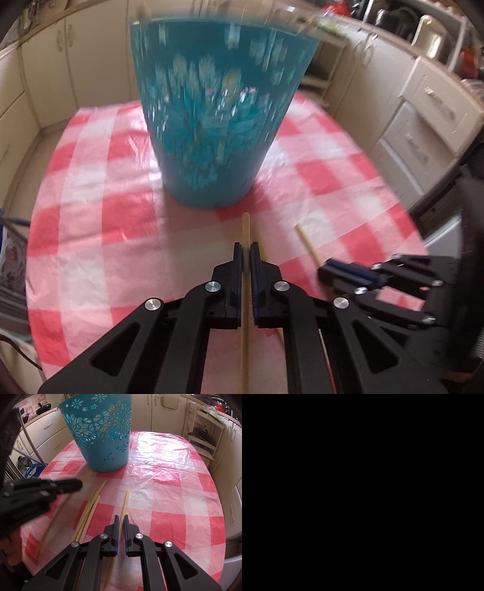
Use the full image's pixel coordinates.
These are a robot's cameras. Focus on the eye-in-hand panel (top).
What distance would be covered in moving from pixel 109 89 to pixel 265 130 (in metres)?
1.15

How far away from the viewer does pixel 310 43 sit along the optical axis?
7.1cm

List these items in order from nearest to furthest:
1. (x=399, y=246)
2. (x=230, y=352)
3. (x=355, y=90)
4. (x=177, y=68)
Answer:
(x=177, y=68), (x=230, y=352), (x=399, y=246), (x=355, y=90)

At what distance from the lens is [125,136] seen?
21.8 cm

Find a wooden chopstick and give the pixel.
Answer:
[246,227]

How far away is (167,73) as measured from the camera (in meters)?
0.07

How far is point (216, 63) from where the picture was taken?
6.9 centimetres

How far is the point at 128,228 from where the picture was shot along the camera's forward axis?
15.2 cm

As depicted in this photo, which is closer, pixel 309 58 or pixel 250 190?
pixel 309 58

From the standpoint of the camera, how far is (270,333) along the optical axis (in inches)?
4.80

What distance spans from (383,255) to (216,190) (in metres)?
0.21

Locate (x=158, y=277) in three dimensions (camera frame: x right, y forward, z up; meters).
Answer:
(-0.066, 0.134, -0.063)

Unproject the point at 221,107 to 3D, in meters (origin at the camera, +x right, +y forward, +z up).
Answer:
(-0.011, 0.091, 0.046)

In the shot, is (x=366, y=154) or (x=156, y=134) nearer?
(x=156, y=134)

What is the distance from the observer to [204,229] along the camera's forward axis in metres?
0.17

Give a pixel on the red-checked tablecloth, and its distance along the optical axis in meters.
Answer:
(96, 252), 0.130 meters

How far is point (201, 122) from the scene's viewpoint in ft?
0.32

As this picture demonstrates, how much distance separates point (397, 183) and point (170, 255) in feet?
2.98

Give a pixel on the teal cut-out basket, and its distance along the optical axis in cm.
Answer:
[218,121], 9.9 cm

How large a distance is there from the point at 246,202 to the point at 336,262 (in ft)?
0.35
